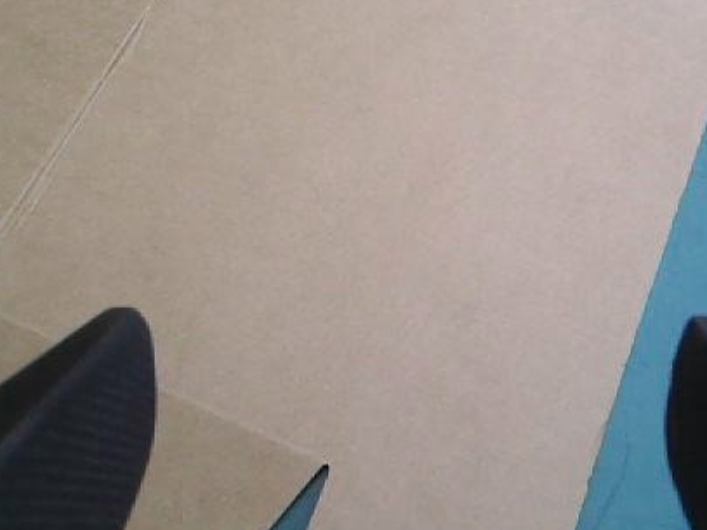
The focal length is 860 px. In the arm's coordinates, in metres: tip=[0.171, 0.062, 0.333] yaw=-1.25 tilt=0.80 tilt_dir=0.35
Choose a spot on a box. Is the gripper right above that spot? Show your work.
Box: pixel (355, 155)
Where the gripper would land: (416, 487)
Offset right in the image ≈ -0.030 m
Offset up in the image ≈ 0.146 m
Image right, in the arm's axes = (cos(yaw), sin(yaw)) = (cos(-1.25), sin(-1.25)) = (0.315, -0.949)
Image up, in the arm's axes = (-sin(yaw), cos(yaw)) = (0.949, 0.315)
Move = offset right × image right + offset up × image up = -0.030 × (0.315, -0.949) + 0.146 × (0.949, 0.315) = (0.129, 0.074) m
Target = tip + move = (0.171, 0.062) + (0.129, 0.074) = (0.300, 0.136) m
Length of the move = √(0.129² + 0.074²) = 0.149 m
Lined up (within 0.02 m)? 0.149 ≥ 0.02, so no
